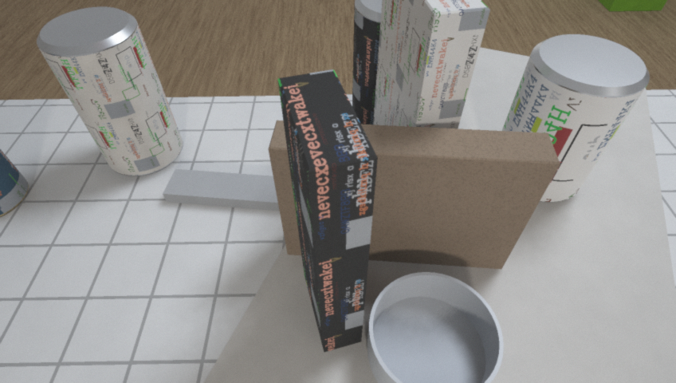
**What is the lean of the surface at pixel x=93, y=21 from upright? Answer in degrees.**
90°.

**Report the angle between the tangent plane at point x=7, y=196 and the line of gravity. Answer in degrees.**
0°.

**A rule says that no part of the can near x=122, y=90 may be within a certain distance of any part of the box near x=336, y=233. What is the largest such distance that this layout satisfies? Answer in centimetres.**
16.6 cm.

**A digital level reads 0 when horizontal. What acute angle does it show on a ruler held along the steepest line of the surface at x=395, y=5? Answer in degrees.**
90°.

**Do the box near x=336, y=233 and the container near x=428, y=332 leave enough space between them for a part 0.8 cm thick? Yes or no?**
No.

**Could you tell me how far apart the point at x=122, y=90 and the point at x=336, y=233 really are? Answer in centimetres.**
22.3 cm.

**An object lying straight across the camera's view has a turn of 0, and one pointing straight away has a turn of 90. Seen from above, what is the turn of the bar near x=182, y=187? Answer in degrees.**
6°.

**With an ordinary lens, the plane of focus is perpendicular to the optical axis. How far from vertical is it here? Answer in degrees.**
48°.

